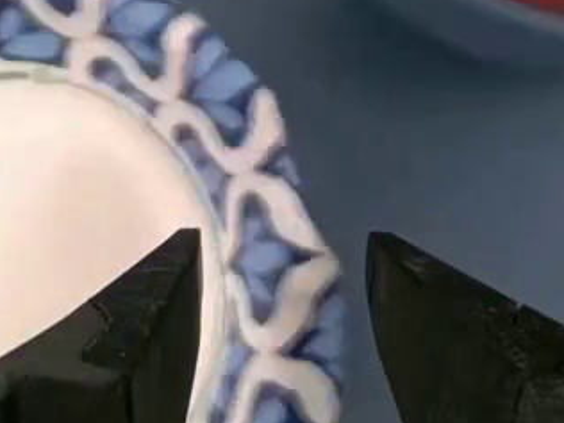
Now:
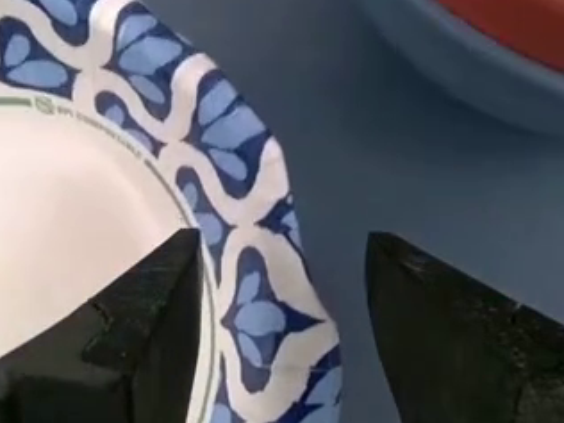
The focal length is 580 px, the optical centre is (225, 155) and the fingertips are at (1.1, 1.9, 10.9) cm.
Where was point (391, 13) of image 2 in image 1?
out of view
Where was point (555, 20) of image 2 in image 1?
out of view
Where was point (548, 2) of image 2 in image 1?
out of view
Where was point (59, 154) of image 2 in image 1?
[60, 123]
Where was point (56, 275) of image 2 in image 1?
[68, 243]
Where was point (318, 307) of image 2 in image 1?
[318, 240]
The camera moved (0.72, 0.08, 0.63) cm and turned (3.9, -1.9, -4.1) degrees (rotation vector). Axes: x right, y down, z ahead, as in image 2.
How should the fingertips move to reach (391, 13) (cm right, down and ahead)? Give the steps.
In image 1: out of view, so can't triangulate
Estimated depth ≈ 13.8 cm
Right of the camera = (x − centre x) × depth / focal length = (391 − 225) × 13.8 / 580 = 3.9 cm
Down from the camera = (y − centre y) × depth / focal length = (13 − 155) × 13.8 / 580 = -3.4 cm
From the fingertips = (right, down, depth) − fingertips = (3.9, -3.4, 13.8) − (1.1, 1.9, 10.9) = (2.8, -5.3, 2.9) cm
Would the fingertips close on that exact spot? no
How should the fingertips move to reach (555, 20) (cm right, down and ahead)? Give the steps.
In image 1: out of view, so can't triangulate
Estimated depth ≈ 10.1 cm
Right of the camera = (x − centre x) × depth / focal length = (555 − 225) × 10.1 / 580 = 5.7 cm
Down from the camera = (y − centre y) × depth / focal length = (20 − 155) × 10.1 / 580 = -2.4 cm
From the fingertips = (right, down, depth) − fingertips = (5.7, -2.4, 10.1) − (1.1, 1.9, 10.9) = (4.6, -4.3, -0.8) cm
Would the fingertips close on that exact spot? no
